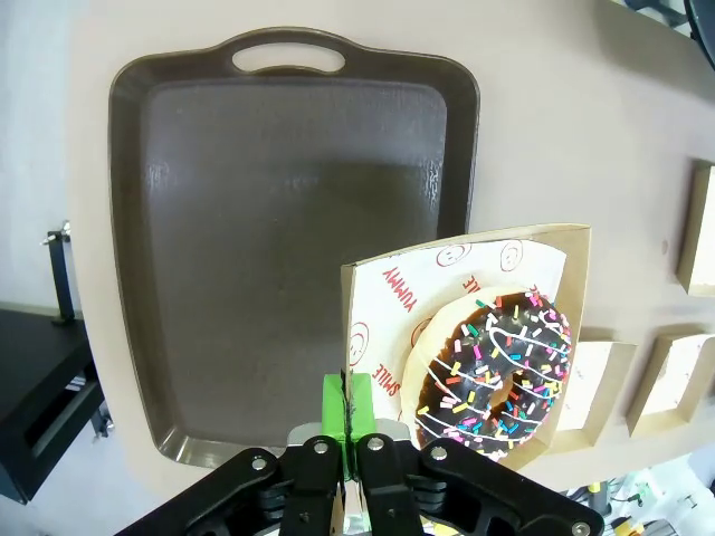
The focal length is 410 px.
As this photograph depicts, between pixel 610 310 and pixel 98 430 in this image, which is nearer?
pixel 610 310

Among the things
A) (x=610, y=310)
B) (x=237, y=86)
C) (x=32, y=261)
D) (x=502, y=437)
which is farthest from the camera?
(x=32, y=261)

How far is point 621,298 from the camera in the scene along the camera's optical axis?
363 mm

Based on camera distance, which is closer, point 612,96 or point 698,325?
point 612,96

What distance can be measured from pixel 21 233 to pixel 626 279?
5.463 feet

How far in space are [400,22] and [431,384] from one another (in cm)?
27.1

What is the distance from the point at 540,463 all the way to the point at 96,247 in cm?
55.3

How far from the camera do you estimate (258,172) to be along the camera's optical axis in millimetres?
308

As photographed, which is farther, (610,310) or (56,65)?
(56,65)

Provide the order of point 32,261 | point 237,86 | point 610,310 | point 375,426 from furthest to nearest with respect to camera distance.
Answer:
point 32,261
point 610,310
point 237,86
point 375,426

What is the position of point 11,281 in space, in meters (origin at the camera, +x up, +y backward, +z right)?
(-0.034, -1.146, -1.325)

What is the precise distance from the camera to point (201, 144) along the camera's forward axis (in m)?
0.30

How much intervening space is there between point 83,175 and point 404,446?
0.35 metres

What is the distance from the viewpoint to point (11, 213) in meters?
1.07

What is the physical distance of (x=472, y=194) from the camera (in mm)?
293

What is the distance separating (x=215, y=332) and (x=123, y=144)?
18.4cm

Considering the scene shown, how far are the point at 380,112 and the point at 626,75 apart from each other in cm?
24.7

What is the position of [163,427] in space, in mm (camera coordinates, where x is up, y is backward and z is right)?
(-164, -375, -205)

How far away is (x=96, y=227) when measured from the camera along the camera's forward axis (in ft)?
1.03

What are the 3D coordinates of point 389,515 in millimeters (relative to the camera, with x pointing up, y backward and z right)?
(-54, -79, 7)

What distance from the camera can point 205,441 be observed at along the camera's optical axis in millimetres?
391

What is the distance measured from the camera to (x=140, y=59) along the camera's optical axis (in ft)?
0.83

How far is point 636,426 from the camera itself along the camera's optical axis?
392 mm
